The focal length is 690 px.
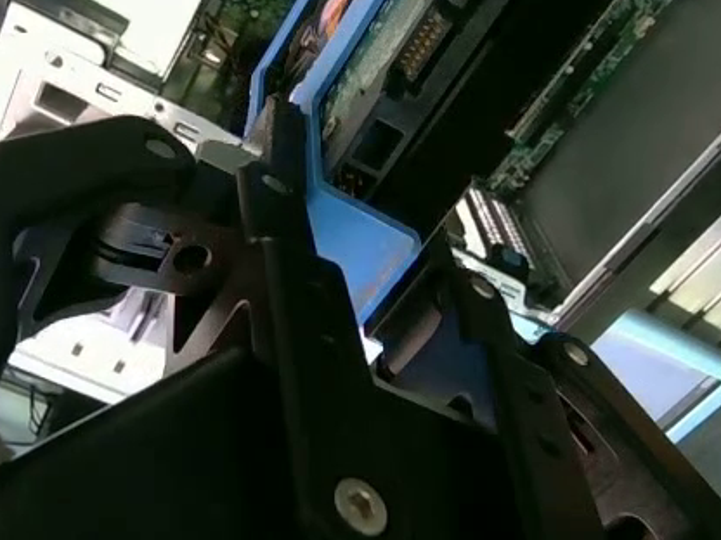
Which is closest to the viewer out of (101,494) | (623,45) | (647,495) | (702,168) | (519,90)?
(101,494)

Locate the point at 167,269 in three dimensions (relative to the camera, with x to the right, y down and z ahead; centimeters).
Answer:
(-3.1, 0.0, 10.8)

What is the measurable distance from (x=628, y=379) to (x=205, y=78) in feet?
1.39

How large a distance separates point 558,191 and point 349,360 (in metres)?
0.40

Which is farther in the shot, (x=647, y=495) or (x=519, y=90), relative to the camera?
(x=519, y=90)

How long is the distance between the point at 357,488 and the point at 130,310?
510 millimetres

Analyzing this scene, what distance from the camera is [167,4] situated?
280 mm

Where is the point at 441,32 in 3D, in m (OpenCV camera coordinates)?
(0.015, -0.045, 0.129)

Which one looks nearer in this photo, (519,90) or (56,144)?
(56,144)

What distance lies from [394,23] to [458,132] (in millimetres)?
26

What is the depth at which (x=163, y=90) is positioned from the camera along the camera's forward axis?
0.30 meters

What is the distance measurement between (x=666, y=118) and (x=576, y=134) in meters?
0.08

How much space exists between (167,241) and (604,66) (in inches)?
16.33

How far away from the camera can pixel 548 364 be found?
126mm

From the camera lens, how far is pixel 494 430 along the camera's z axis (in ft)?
0.31

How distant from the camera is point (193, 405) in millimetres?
77

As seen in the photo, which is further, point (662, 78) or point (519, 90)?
point (662, 78)

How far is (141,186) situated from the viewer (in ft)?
0.33

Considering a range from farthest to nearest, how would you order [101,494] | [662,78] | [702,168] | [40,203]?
[662,78] > [702,168] > [40,203] > [101,494]

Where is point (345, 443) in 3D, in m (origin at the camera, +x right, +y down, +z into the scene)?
(-0.002, 0.018, 0.075)

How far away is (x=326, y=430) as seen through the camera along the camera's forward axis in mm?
75

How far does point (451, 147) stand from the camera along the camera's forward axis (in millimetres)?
140

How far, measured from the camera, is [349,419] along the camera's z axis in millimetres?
78
